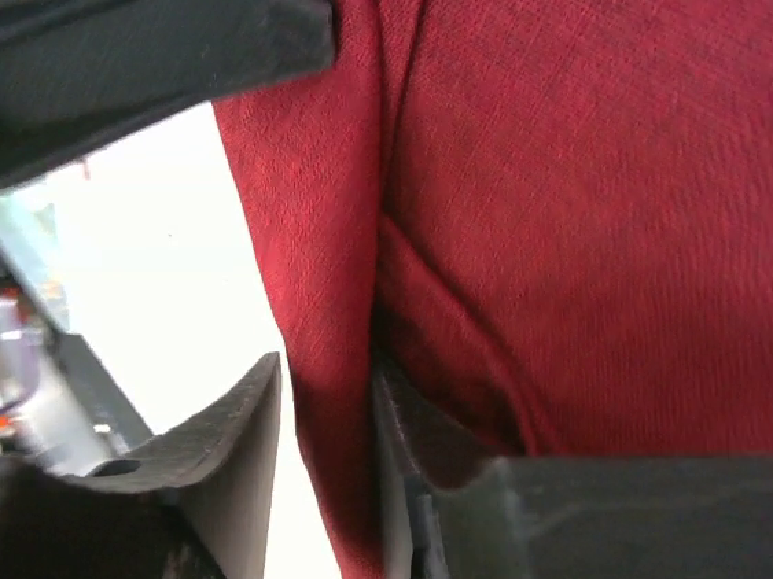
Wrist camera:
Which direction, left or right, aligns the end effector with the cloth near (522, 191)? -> right
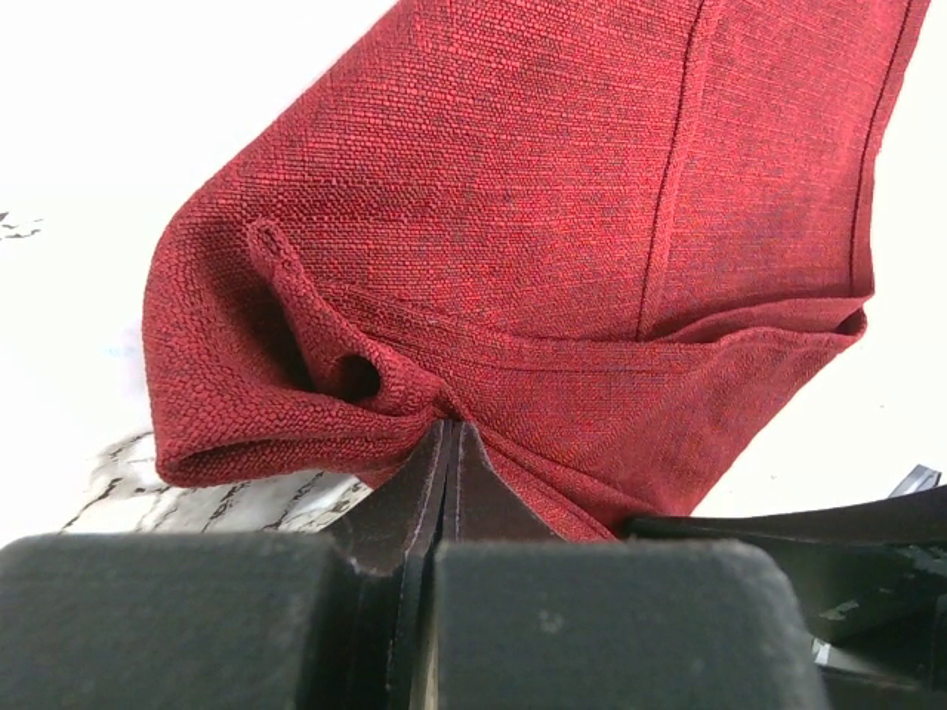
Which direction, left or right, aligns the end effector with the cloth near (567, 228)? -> right
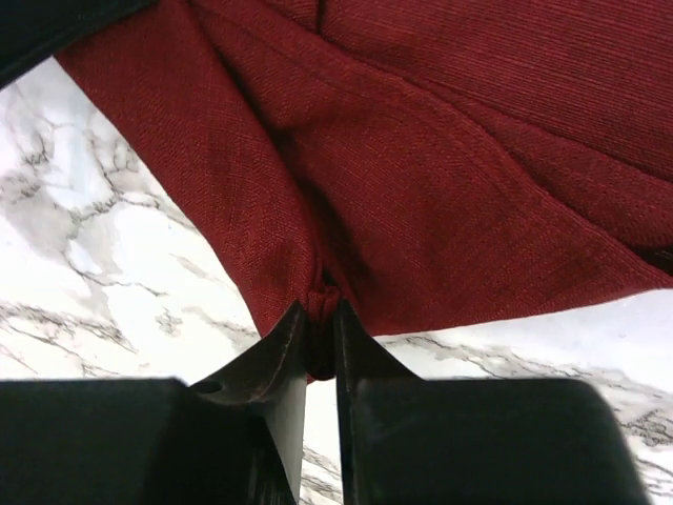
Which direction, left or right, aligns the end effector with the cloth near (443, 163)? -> right
